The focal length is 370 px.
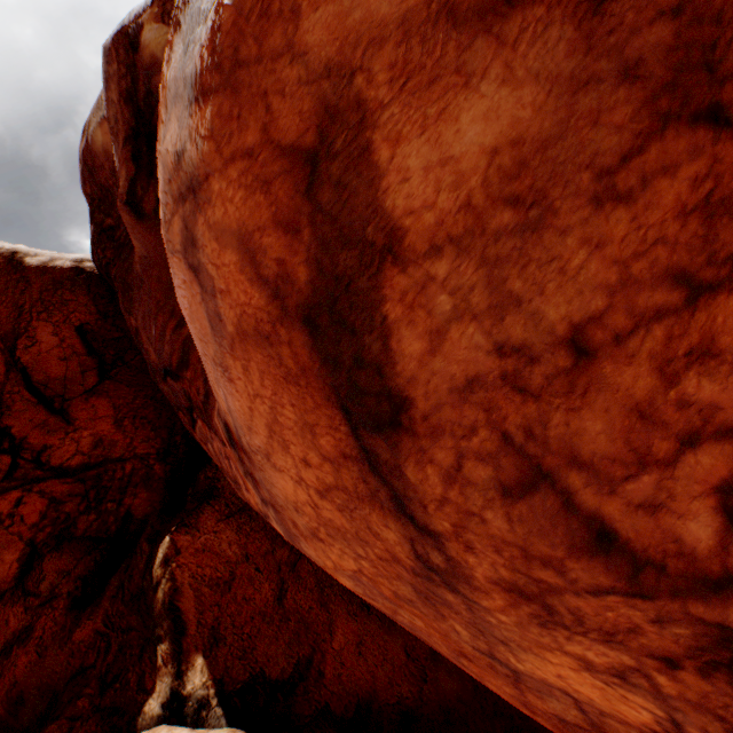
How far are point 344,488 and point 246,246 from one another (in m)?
2.06

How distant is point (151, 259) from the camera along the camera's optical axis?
6988 mm

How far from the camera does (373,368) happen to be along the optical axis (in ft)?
7.91

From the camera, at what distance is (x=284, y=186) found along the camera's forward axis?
2.53 m

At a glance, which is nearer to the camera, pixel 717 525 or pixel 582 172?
pixel 717 525

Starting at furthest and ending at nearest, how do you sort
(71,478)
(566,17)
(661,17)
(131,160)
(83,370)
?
(83,370) > (71,478) > (131,160) > (566,17) > (661,17)

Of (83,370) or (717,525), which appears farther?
(83,370)

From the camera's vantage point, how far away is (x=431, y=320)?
2334 mm

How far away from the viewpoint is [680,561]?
171cm

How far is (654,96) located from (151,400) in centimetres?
1462

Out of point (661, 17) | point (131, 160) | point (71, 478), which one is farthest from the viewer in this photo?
point (71, 478)

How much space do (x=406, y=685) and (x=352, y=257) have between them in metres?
8.89

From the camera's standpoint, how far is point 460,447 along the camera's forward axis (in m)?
2.24

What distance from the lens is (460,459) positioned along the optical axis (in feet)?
7.33

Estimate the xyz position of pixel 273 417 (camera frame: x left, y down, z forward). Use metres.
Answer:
(0.84, 0.46, 3.31)

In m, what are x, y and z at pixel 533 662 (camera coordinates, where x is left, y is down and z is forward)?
(-1.25, 2.21, 2.74)

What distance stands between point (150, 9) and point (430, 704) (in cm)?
1336

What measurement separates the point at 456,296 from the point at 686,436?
1351 mm

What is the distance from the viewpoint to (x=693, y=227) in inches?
72.2

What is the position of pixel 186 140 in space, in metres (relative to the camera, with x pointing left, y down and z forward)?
(1.54, -1.93, 3.13)

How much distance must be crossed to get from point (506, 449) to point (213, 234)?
2738 millimetres

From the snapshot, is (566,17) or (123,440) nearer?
(566,17)

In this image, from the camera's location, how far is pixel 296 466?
3.45 m
